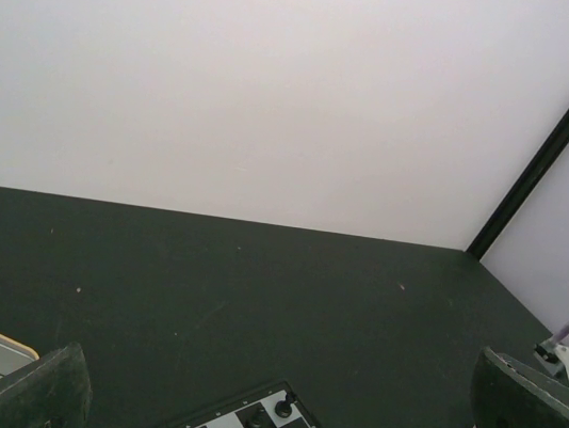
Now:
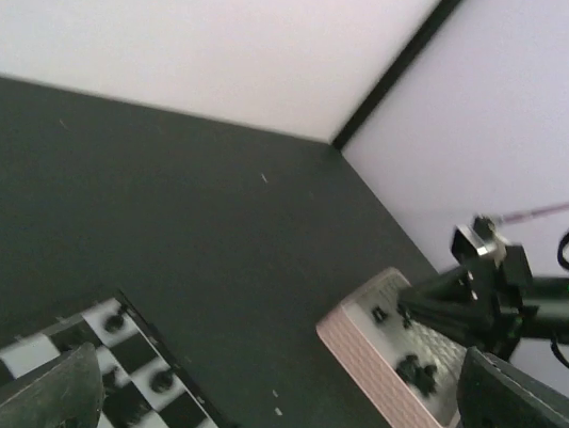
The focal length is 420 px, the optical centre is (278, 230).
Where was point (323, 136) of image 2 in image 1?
[458, 245]
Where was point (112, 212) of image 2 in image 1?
[277, 318]
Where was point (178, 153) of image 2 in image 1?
[326, 267]
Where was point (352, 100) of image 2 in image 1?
[484, 210]
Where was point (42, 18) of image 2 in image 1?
[228, 172]
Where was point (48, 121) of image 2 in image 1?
[230, 245]
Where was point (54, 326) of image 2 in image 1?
[242, 407]
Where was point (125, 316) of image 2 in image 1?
[291, 405]
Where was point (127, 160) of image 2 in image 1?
[286, 274]
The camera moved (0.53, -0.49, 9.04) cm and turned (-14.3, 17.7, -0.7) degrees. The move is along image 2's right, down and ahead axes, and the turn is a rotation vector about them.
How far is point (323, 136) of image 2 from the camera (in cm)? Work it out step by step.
Same point in image 1: (458, 245)
Lens distortion: small
Without the rotation = (458, 245) rotated by (14.3, -17.7, 0.7) degrees = (320, 142)
Parallax in y = 142 − 136 = 6 px, too small to triangulate
Depth by eye ≈ 96.3 cm
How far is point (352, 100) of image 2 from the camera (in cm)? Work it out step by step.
Same point in image 1: (484, 210)
Lens distortion: small
Without the rotation = (484, 210) rotated by (14.3, -17.7, 0.7) degrees = (346, 109)
Parallax in y = 109 − 100 = 9 px, too small to triangulate
Depth by eye ≈ 91.3 cm
